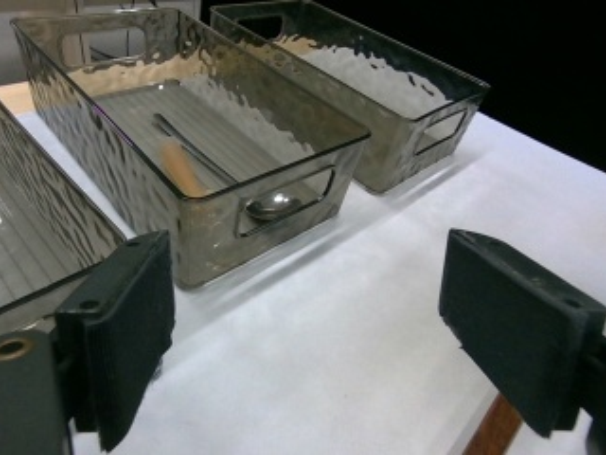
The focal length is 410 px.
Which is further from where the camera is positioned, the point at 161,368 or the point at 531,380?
the point at 161,368

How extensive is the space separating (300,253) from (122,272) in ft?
0.744

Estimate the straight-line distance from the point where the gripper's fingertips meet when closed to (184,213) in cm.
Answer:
11.4

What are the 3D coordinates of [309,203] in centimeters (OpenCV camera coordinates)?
(0.4, -1.7, 29.1)

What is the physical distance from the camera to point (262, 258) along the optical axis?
0.287 m

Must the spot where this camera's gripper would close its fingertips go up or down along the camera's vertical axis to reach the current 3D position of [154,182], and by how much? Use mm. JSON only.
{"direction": "up", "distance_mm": 32}

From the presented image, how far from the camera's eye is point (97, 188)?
0.300 metres

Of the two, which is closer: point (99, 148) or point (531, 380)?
point (531, 380)

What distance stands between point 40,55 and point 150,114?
11.2 centimetres

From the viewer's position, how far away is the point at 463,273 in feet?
0.311

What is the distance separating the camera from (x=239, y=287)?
0.265 meters

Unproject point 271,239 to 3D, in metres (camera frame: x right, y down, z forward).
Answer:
(-0.022, 0.009, 0.284)

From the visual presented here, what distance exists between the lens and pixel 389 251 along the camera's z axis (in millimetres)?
323

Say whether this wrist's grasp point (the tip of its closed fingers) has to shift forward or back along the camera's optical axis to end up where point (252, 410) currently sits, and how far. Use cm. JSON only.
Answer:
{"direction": "forward", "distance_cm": 9.6}

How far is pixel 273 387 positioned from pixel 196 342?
5.1cm

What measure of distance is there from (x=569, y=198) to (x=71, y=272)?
1.526 ft

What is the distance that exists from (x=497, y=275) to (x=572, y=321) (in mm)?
17

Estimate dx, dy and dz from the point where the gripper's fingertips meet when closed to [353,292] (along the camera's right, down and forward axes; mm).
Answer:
(32, 37, 170)

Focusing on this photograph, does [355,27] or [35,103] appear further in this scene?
[355,27]

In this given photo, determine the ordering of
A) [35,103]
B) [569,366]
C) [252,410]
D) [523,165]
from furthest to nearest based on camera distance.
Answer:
[523,165], [35,103], [252,410], [569,366]

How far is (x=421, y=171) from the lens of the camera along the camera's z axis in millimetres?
416

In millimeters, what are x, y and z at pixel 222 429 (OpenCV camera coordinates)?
(-40, 100, 200)

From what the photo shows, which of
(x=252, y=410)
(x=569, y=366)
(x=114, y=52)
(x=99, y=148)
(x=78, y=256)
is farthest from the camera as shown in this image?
(x=114, y=52)

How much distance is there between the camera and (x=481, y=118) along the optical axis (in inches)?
21.51

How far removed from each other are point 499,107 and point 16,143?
0.702 metres

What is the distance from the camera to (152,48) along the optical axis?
1.339 ft

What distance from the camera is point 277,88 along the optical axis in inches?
13.48
